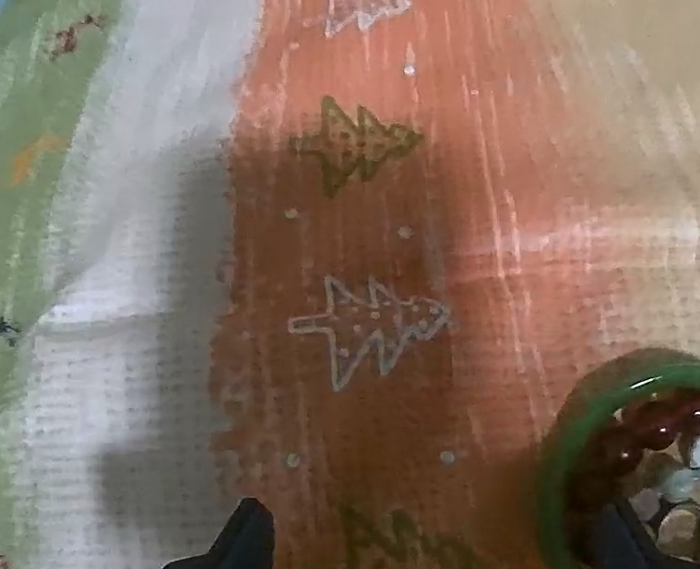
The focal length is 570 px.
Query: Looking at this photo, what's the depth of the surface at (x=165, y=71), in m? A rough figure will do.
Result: About 0.21m
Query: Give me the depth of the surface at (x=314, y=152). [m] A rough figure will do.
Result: About 0.18m
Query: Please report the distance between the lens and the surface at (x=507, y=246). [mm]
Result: About 158mm
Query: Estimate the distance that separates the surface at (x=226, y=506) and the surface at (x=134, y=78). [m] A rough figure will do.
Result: About 0.17m
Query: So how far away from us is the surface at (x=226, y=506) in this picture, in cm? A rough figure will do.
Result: About 14cm
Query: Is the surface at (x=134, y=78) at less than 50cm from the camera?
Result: Yep
